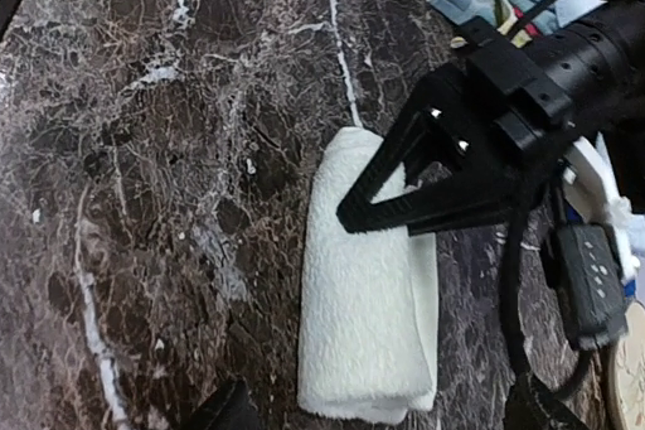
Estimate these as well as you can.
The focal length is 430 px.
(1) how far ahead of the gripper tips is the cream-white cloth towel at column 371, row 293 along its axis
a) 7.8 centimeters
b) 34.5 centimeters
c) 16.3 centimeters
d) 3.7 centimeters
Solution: a) 7.8 centimeters
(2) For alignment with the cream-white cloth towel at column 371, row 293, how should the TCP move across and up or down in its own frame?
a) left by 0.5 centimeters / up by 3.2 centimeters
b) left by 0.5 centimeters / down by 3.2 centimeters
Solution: b) left by 0.5 centimeters / down by 3.2 centimeters
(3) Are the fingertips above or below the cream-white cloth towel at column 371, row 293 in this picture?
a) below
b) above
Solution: a) below
